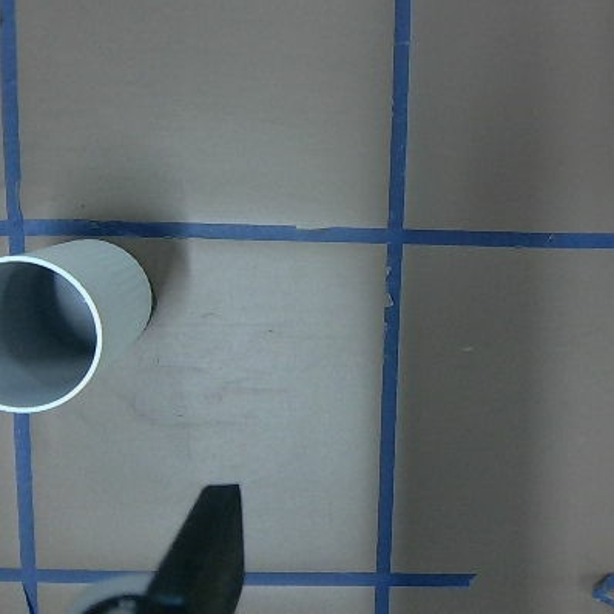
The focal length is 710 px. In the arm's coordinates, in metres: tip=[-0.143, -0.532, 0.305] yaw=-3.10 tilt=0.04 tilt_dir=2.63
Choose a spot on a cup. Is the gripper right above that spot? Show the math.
Cup: pixel (30, 321)
Spot straight below the gripper: (403, 276)
Offset right in the picture ≈ -0.234 m
Offset up in the picture ≈ -0.023 m
Picture right, in the arm's axes = (cos(yaw), sin(yaw)) = (cos(-3.10), sin(-3.10)) = (-0.999, -0.042)
Picture up, in the arm's axes = (-sin(yaw), cos(yaw)) = (0.042, -0.999)
Move = offset right × picture right + offset up × picture up = -0.234 × (-0.999, -0.042) + (-0.023) × (0.042, -0.999) = (0.233, 0.033) m
Goal = tip + move = (-0.143, -0.532) + (0.233, 0.033) = (0.090, -0.499) m
Length of the move = √(0.233² + 0.033²) = 0.235 m
Lined up (within 0.02 m)? 0.235 ≥ 0.02, so no
